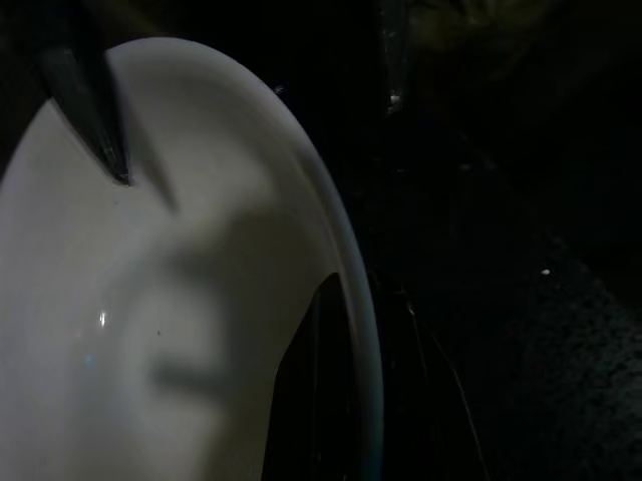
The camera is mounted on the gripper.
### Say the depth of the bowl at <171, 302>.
14.4 cm

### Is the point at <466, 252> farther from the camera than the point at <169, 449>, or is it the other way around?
the point at <466, 252>

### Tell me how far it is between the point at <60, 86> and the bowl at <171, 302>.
7.5 cm

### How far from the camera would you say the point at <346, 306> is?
7.5 cm

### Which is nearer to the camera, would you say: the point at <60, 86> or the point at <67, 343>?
the point at <60, 86>

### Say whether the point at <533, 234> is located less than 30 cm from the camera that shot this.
yes

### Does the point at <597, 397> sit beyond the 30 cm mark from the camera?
no

